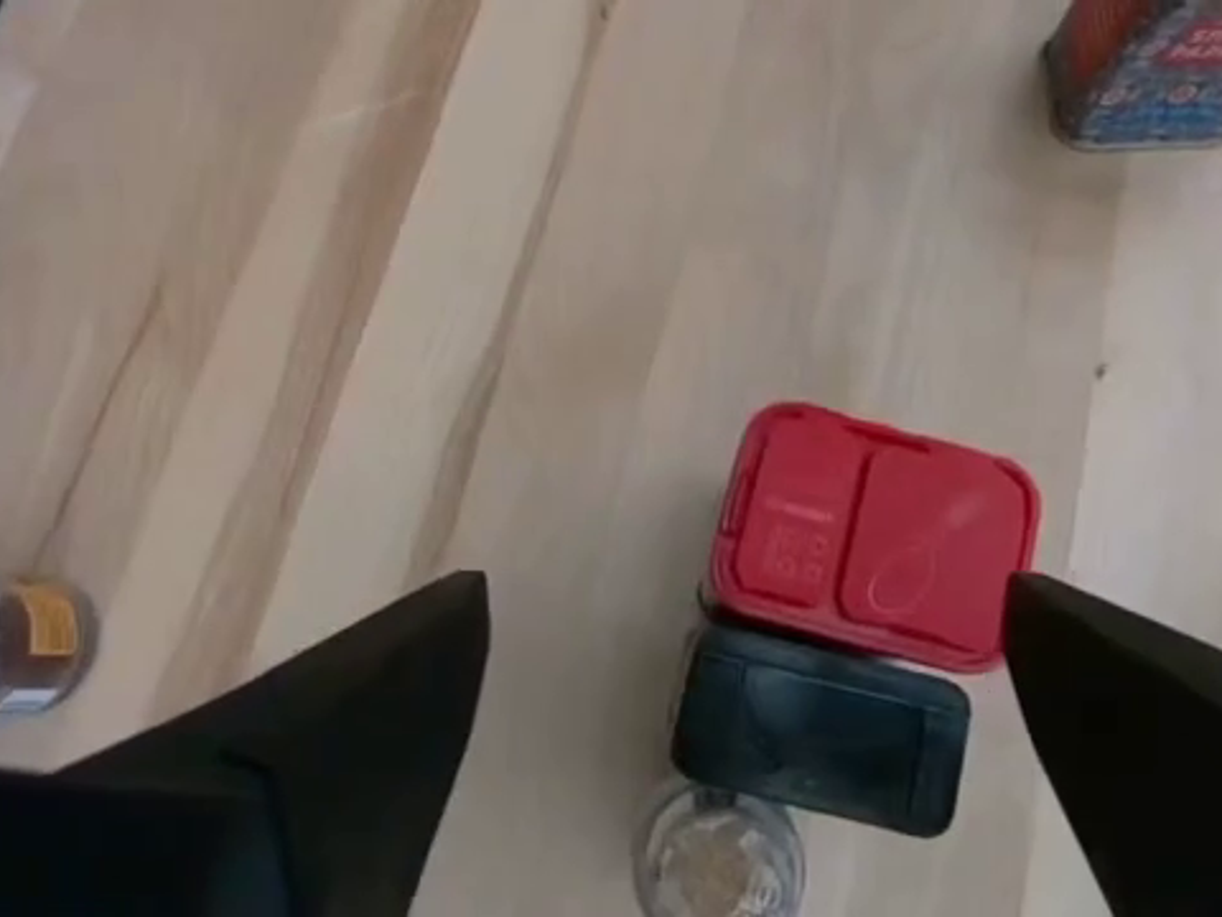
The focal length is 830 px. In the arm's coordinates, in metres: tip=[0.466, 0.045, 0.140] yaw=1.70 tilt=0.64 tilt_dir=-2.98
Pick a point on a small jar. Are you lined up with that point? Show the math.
Small jar: at (716, 854)
Spot straight below the gripper: (727, 634)
Error right in the image ~ -0.002 m
Error up in the image ~ -0.045 m
Image right, in the arm's axes = (cos(yaw), sin(yaw)) = (cos(1.70), sin(1.70)) = (-0.129, 0.992)
Image up, in the arm's axes = (-sin(yaw), cos(yaw)) = (-0.992, -0.129)
Move = error right * image right + error up * image up = -0.002 * (-0.129, 0.992) + (-0.045) * (-0.992, -0.129) = (0.045, 0.004) m
New position = tip + move = (0.466, 0.045) + (0.045, 0.004) = (0.511, 0.049) m
Length of the move = sqrt(0.045**2 + 0.004**2) = 0.045 m
Lined up (within 0.02 m)? 0.045 >= 0.02, so no
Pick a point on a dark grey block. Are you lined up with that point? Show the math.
Dark grey block: at (818, 727)
Spot straight below the gripper: (727, 634)
Error right in the image ~ 0.018 m
Error up in the image ~ -0.017 m
Image right, in the arm's axes = (cos(yaw), sin(yaw)) = (cos(1.70), sin(1.70)) = (-0.129, 0.992)
Image up, in the arm's axes = (-sin(yaw), cos(yaw)) = (-0.992, -0.129)
Move = error right * image right + error up * image up = 0.018 * (-0.129, 0.992) + (-0.017) * (-0.992, -0.129) = (0.015, 0.020) m
New position = tip + move = (0.466, 0.045) + (0.015, 0.020) = (0.481, 0.065) m
Length of the move = sqrt(0.015**2 + 0.020**2) = 0.025 m
Lined up (within 0.02 m)? 0.025 >= 0.02, so no
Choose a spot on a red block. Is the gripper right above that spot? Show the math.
Red block: at (882, 541)
Spot straight below the gripper: (727, 634)
Error right in the image ~ 0.033 m
Error up in the image ~ 0.019 m
Image right, in the arm's axes = (cos(yaw), sin(yaw)) = (cos(1.70), sin(1.70)) = (-0.129, 0.992)
Image up, in the arm's axes = (-sin(yaw), cos(yaw)) = (-0.992, -0.129)
Move = error right * image right + error up * image up = 0.033 * (-0.129, 0.992) + 0.019 * (-0.992, -0.129) = (-0.023, 0.030) m
New position = tip + move = (0.466, 0.045) + (-0.023, 0.030) = (0.443, 0.075) m
Length of the move = sqrt((-0.023)**2 + 0.030**2) = 0.038 m
Lined up (within 0.02 m)? 0.038 >= 0.02, so no
